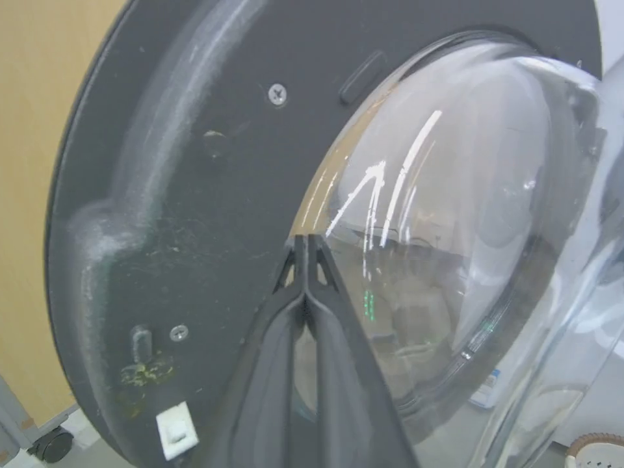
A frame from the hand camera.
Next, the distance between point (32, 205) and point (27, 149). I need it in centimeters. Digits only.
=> 8
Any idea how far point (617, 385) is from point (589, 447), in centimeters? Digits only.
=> 9
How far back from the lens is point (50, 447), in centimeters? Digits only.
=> 51
